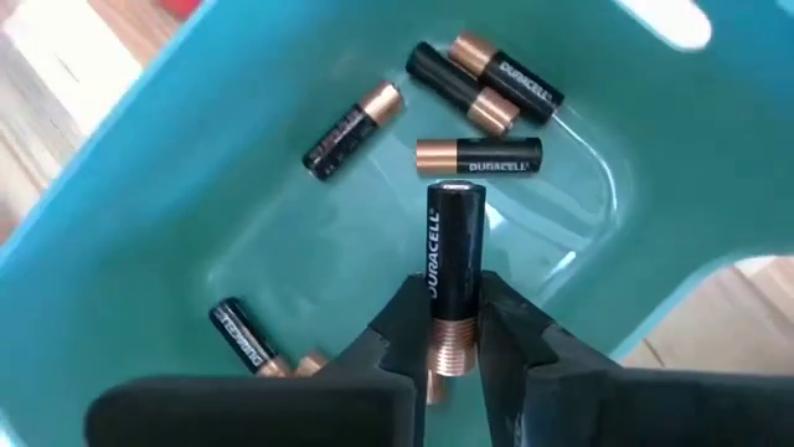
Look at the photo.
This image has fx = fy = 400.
> What is the length of the copper-topped battery at (498, 70) at its widest or tallest, whichever is longer?
Roughly 4.7 centimetres
> Now find how far the Duracell battery at (478, 101) is from the teal bin at (186, 217).
Roughly 12.1 centimetres
> In the real world, how long is the dark battery at (467, 155)?
Roughly 4.8 centimetres
> The Duracell battery at (478, 101) — real length?
Roughly 4.9 centimetres
> Find the depth of the teal bin.
Roughly 15.4 centimetres
> What is the Euclidean distance between the dark battery at (467, 155) and the copper-topped battery at (498, 70)?
Roughly 3.5 centimetres
> Can you tell how far the dark battery at (467, 155) is from the camera?
Roughly 15.5 centimetres
